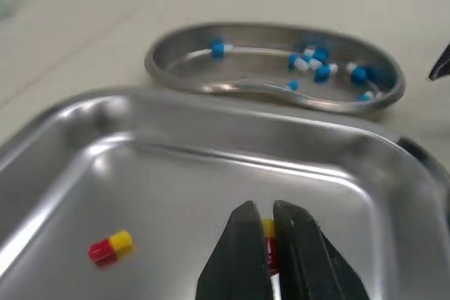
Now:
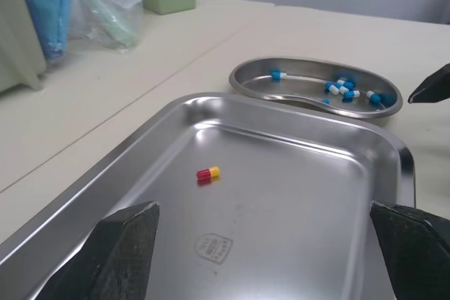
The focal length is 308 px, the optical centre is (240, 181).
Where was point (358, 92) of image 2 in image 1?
[335, 67]
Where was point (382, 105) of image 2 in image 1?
[372, 84]
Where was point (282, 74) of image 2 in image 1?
[226, 47]
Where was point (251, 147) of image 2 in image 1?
[187, 177]
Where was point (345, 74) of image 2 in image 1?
[314, 41]
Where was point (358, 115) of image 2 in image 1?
[348, 107]
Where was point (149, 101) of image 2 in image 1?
[20, 108]
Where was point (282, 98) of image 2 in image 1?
[230, 87]
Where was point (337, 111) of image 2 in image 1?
[314, 103]
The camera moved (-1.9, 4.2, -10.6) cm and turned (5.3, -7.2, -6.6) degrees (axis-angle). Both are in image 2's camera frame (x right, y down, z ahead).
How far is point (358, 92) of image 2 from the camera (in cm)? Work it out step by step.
Same point in image 1: (335, 67)
Lens distortion: small
Corrected for the turn = (335, 67) rotated by (-5.3, 7.2, 6.6) degrees = (387, 108)
Disparity in x = 387 - 358 = 29 px
Pixels from centre = 387 - 240 = 147 px
Depth = (focal length · move right - pixels from centre · move ahead) / disparity = (308 · (-1.9) - 147 · (-10.6)) / 29 = (-585.2 - (-1558.2)) / 29 = 973 / 29 = 33.6 cm
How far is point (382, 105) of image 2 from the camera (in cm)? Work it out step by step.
Same point in image 1: (372, 84)
Lens distortion: small
Corrected for the turn = (372, 84) rotated by (-5.3, 7.2, 6.6) degrees = (426, 128)
Disparity in x = 426 - 382 = 44 px
Pixels from centre = 426 - 240 = 186 px
Depth = (focal length · move right - pixels from centre · move ahead) / disparity = (308 · (-1.9) - 186 · (-10.6)) / 44 = (-585.2 - (-1971.6)) / 44 = 1386.4 / 44 = 31.5 cm
